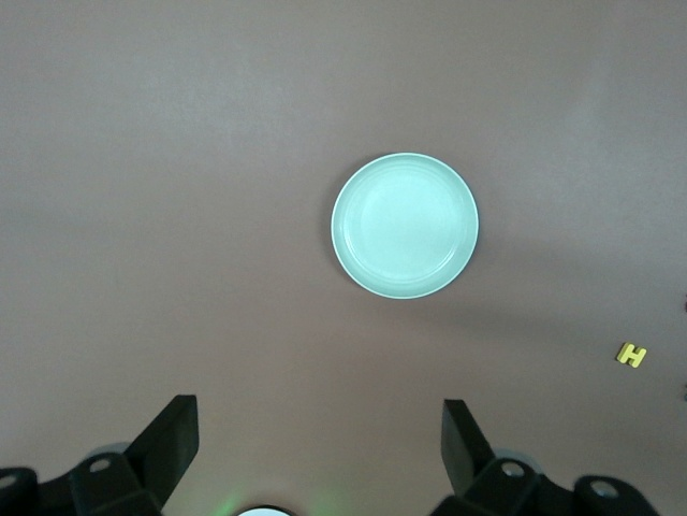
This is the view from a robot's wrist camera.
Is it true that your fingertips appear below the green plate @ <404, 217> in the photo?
yes
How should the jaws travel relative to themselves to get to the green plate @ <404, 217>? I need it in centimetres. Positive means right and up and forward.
(+9.0, +8.8, +43.1)
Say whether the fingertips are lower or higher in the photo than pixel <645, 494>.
higher
